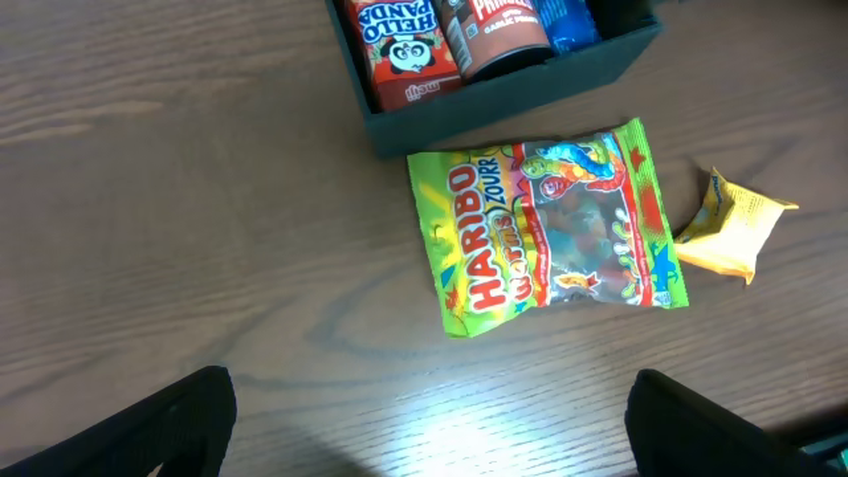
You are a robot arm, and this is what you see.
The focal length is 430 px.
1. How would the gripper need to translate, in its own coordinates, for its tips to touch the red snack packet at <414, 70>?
Left by 1.0 cm, then up by 4.6 cm, then forward by 24.6 cm
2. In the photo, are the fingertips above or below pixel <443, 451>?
Above
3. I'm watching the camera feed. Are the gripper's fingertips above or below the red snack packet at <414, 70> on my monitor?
Below
